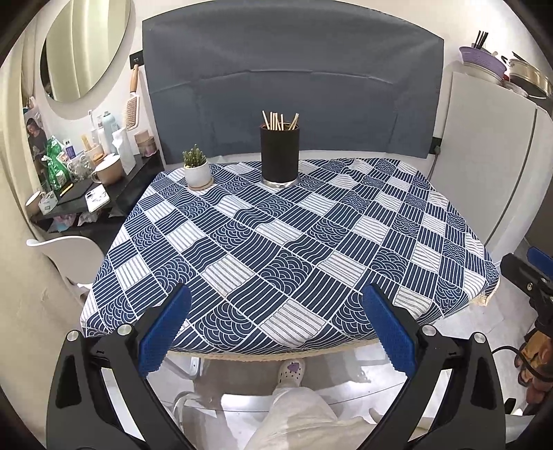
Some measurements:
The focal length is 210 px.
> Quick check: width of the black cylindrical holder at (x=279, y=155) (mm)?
Best guess: 100 millimetres.
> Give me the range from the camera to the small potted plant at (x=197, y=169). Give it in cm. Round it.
Looks like 54 centimetres.
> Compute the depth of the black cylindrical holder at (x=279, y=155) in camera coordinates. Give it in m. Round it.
Approximately 0.53 metres.
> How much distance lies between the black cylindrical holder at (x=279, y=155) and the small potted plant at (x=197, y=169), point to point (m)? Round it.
It comes to 0.23 metres.
